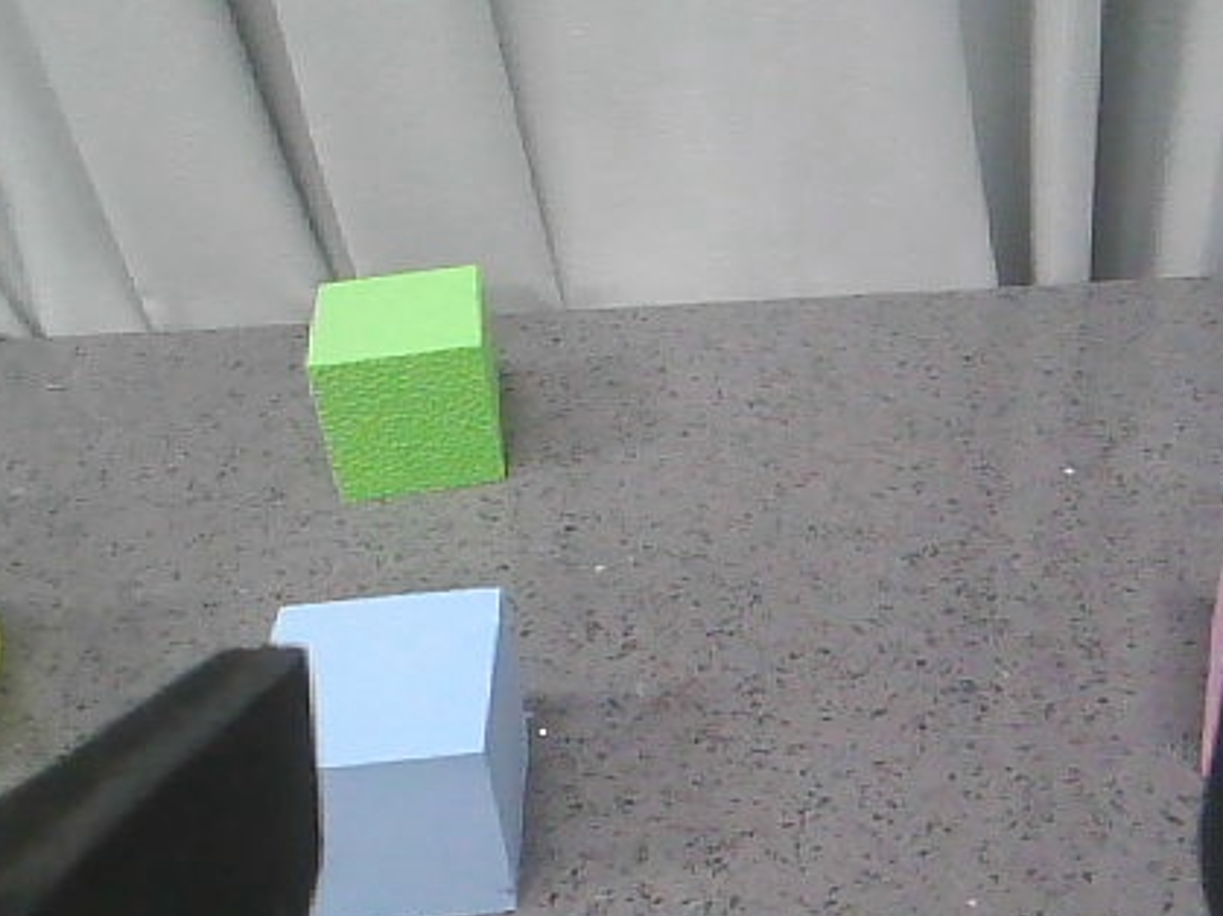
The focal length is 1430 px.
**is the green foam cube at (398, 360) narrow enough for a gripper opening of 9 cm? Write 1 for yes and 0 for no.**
1

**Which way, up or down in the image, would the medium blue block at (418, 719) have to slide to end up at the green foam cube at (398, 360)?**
up

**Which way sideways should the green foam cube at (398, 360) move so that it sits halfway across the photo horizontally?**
right

